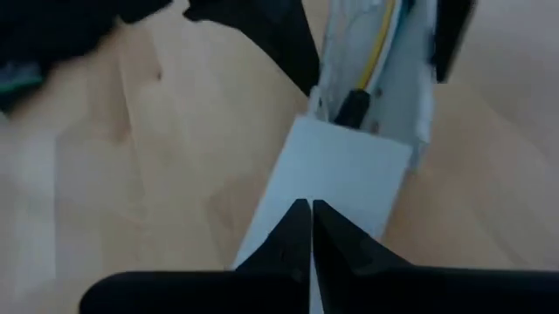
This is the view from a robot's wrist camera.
Prompt: Between the surface at <256, 52> and the surface at <47, 212>, what's the distance?
Response: Around 21.7 cm

Prompt: Between the surface at <498, 208> and the surface at <414, 227>, what's the distance?
Response: Around 4.1 cm

Prompt: Between the surface at <463, 126> and the surface at <489, 47>, what's the distance?
Response: Around 5.6 cm

